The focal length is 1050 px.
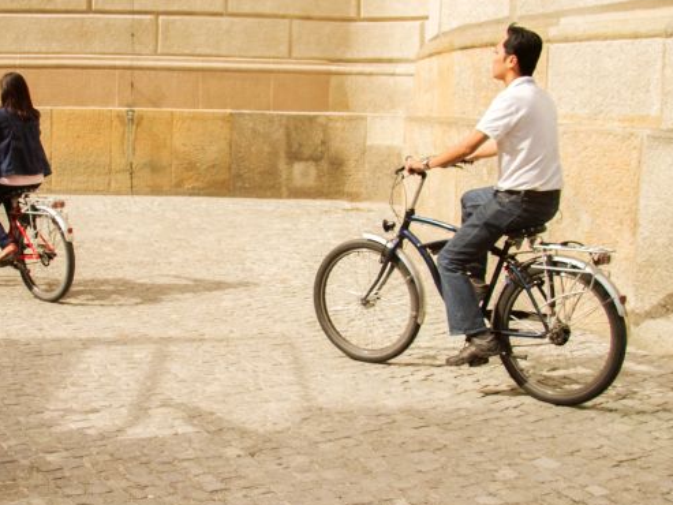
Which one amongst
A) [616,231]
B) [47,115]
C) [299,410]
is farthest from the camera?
[47,115]

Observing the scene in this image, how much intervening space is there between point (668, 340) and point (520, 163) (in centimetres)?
164

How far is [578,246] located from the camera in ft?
16.9

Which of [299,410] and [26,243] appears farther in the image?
[26,243]

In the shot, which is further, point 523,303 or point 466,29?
point 466,29

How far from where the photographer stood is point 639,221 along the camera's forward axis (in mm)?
6336

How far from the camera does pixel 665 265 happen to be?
20.2ft

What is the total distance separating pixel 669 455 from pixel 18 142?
494 centimetres

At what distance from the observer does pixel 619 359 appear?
4.92 meters

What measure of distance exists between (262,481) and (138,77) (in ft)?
30.2

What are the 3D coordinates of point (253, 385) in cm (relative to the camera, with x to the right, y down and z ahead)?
(-42, 68, 534)

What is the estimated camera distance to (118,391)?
5166mm

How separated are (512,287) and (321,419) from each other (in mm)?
1210

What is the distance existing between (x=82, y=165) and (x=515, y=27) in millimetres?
8225

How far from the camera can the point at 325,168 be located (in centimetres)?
1282

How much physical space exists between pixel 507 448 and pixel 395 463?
21.4 inches

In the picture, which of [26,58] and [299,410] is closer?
[299,410]

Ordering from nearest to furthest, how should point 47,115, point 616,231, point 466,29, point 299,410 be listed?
point 299,410 → point 616,231 → point 466,29 → point 47,115

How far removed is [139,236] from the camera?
32.3 ft

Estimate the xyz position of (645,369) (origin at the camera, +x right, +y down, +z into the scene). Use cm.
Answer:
(166, 63, 585)

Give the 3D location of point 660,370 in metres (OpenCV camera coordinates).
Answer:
(1.73, 0.63, 5.83)

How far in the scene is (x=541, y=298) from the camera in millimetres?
5256

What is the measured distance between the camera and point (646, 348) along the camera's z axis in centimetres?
626
